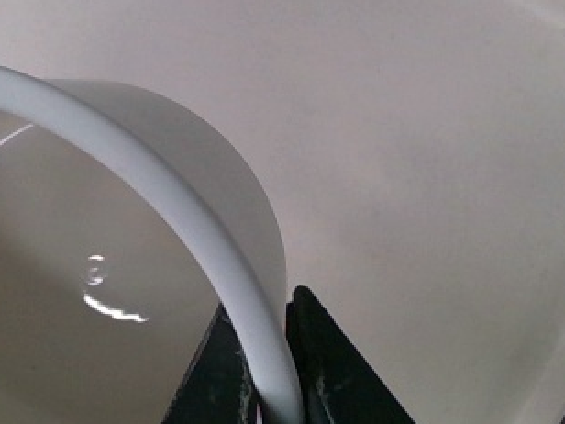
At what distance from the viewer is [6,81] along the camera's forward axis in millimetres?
73

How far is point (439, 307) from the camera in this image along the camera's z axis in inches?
9.87

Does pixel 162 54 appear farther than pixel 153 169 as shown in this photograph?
Yes

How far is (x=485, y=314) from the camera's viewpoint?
251 millimetres

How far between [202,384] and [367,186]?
17.7 centimetres

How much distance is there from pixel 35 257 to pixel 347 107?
12.4 cm

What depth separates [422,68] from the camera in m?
0.25

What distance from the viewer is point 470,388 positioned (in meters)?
0.25

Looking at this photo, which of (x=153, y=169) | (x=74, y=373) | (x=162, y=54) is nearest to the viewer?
(x=153, y=169)

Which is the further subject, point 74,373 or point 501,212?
point 501,212

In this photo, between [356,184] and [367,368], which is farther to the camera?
[356,184]

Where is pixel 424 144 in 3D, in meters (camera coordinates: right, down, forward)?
(0.048, -0.023, 0.253)

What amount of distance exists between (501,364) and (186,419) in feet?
0.65

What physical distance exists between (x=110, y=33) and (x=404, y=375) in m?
0.15

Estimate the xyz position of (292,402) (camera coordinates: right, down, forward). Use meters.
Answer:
(0.001, 0.020, 0.080)

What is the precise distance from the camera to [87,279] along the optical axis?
17.4cm

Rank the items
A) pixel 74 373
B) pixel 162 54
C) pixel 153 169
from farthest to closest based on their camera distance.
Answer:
pixel 162 54 > pixel 74 373 > pixel 153 169

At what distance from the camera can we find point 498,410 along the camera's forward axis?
250 mm

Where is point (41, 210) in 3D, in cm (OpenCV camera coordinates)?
(-5.8, 0.0, 17.1)

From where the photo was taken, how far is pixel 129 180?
0.07 meters

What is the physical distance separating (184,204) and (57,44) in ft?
0.64

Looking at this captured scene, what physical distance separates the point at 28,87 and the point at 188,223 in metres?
0.02

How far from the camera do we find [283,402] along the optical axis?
79 mm
